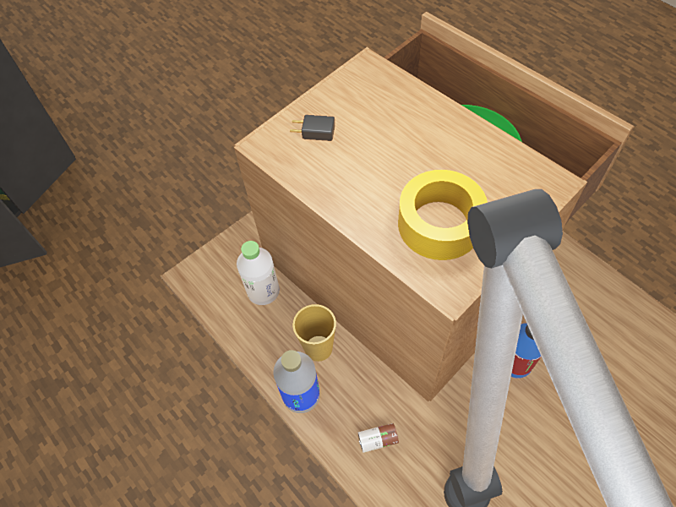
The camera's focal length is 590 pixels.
Query: What distance is the battery at (x=378, y=438) from the camera at (mm)? No need to be exact. Format: JSON
Result: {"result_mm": 958}
Query: How far does the camera sit from the cup at (x=315, y=330) (mm)? No need to be exact. Format: JSON
Result: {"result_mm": 1069}
Query: From the camera, how far is the plug at (x=316, y=128) (mm)? No need to be exact. Format: JSON
Result: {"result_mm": 885}
Query: is the point at (x=465, y=349) closer than 600 millimetres to the camera
Format: JSON
Result: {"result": false}
Query: Range to the point at (x=505, y=133) (mm)? No need to be exact. Format: JSON
Result: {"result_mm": 892}
Query: Determine whether the point at (x=46, y=319) or the point at (x=499, y=492) is closer to the camera. Format: JSON
Result: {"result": "point at (x=499, y=492)"}
